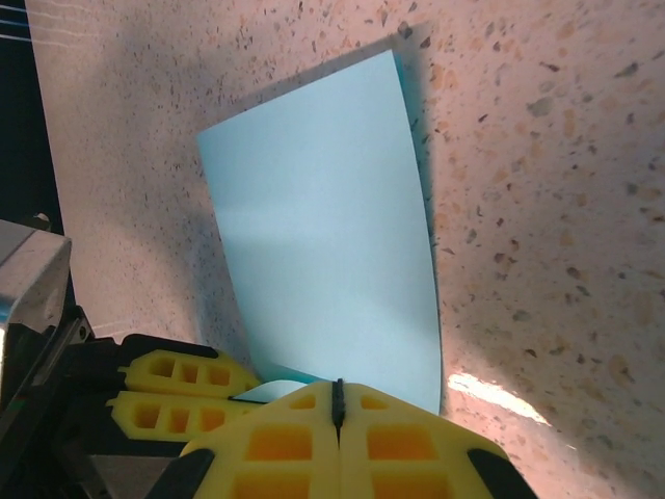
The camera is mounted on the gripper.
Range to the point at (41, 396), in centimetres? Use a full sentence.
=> Relative to the camera, the point at (41, 396) sits at a depth of 14.2 centimetres.
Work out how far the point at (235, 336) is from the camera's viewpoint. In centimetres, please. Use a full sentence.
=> In camera coordinates, the point at (235, 336) has a depth of 19.9 centimetres.
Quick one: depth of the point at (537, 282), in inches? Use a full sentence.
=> The distance between the lens and the point at (537, 282) is 3.3 inches.
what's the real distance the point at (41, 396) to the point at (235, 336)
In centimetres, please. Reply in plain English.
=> Straight-line distance, the point at (41, 396) to the point at (235, 336): 8.0 centimetres.
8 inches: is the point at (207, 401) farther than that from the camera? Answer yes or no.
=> no
